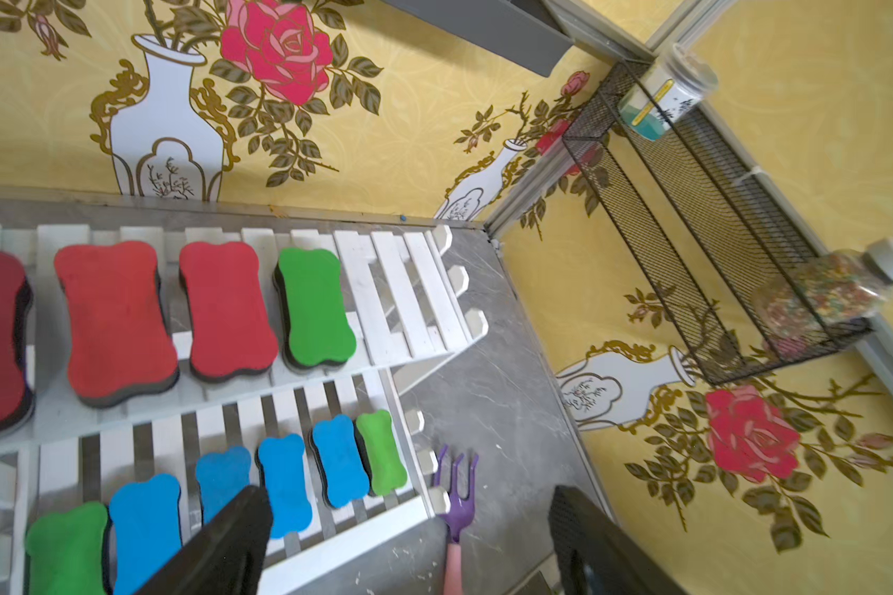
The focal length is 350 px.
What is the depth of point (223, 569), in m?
0.08
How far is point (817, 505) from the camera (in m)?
0.47
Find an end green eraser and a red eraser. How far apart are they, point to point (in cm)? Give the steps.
End green eraser: pixel (319, 332), depth ≈ 20.0 cm
Red eraser: pixel (235, 345), depth ≈ 17.4 cm
Offset across the image ≈ 3.6 cm
Depth offset = 20.0 − 17.4 = 2.6 cm
Total distance = √(offset across the image² + depth offset²) = √(3.6² + 2.6²) = 4.4 cm
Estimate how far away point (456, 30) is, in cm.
29.4
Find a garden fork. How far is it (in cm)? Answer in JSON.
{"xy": [463, 506], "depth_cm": 50.1}
